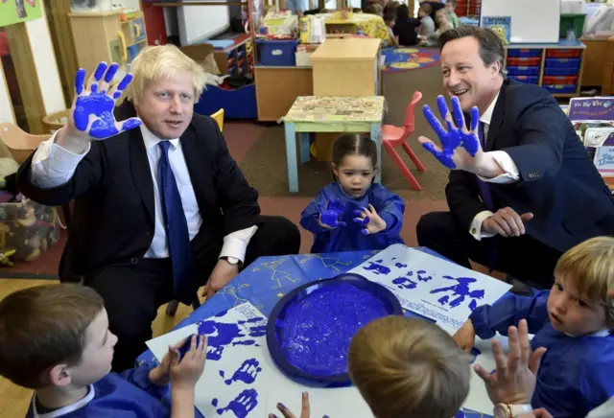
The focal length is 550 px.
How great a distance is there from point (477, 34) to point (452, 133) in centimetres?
53

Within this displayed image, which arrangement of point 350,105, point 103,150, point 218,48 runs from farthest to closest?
1. point 218,48
2. point 350,105
3. point 103,150

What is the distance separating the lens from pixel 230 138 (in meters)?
4.30

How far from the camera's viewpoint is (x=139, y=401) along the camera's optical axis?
1.08m

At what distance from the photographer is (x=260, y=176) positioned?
354 centimetres

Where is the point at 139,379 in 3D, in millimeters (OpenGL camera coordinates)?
(-356, -362, -1173)

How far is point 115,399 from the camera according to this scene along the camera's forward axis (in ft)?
3.45

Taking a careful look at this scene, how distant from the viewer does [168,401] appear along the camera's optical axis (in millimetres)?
1143

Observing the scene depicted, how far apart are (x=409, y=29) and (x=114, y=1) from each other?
4.85 m

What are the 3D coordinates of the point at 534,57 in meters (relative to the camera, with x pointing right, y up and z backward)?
(1.97, 1.32, -4.78)

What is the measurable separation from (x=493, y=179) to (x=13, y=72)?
10.1 feet

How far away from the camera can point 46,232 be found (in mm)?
2756

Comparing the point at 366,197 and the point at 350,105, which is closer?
the point at 366,197

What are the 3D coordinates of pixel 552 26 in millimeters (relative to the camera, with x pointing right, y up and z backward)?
(2123, 1583, -4781)

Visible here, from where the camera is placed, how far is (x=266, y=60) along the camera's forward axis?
4.36 metres

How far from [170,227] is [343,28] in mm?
3881

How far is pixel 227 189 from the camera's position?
6.09ft

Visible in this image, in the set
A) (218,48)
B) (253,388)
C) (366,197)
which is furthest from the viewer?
(218,48)

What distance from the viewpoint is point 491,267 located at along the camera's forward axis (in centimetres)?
192

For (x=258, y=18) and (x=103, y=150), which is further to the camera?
(x=258, y=18)

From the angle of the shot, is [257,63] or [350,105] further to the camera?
[257,63]

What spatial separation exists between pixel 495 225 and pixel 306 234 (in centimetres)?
129

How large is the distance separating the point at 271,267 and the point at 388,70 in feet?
17.6
